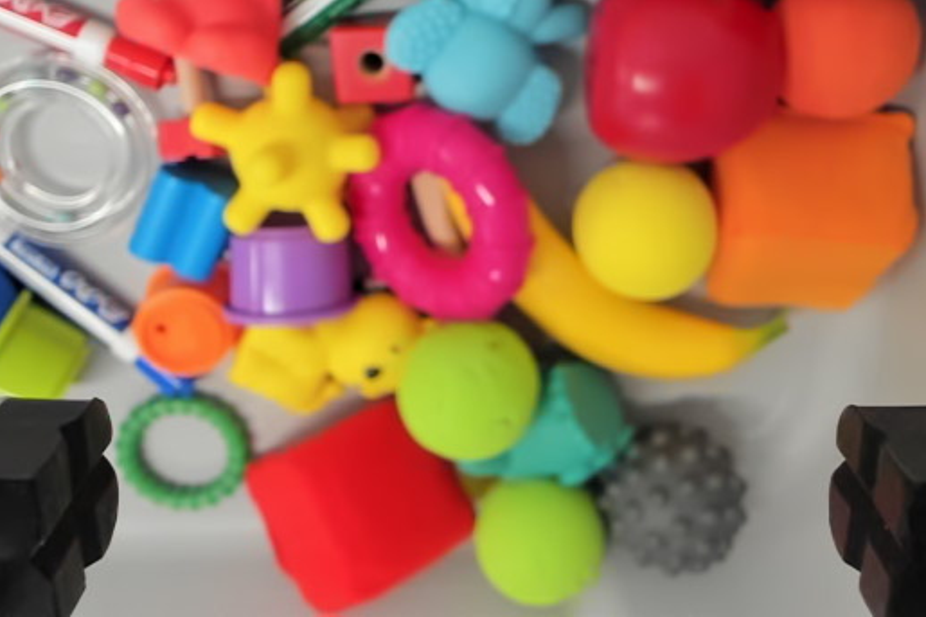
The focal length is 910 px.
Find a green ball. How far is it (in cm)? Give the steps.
Position in the image: (471, 382)
Edges: (398, 392), (538, 392)
Span in pixels = 538 - 398 = 140 px
Physical span ≈ 6.0 cm
Distance from the camera = focal length · physical span / span in pixels = 910 · 6.0 / 140 = 39.0 cm
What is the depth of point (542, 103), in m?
0.372
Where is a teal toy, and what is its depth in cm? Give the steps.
Position in the image: (579, 432)
Edges: (521, 479), (614, 383)
Span in pixels = √((614 - 521)² + (479 - 383)²) = 134 px
Physical span ≈ 6.1 cm
Distance from the camera = focal length · physical span / span in pixels = 910 · 6.1 / 134 = 41.4 cm
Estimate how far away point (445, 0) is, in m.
0.354
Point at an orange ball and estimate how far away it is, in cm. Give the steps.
Position in the image: (851, 27)
Edges: (786, 51), (921, 44)
Span in pixels = √((921 - 786)² + (51 - 44)²) = 135 px
Physical span ≈ 5.4 cm
Distance from the camera = focal length · physical span / span in pixels = 910 · 5.4 / 135 = 36.4 cm
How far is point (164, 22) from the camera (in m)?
0.335
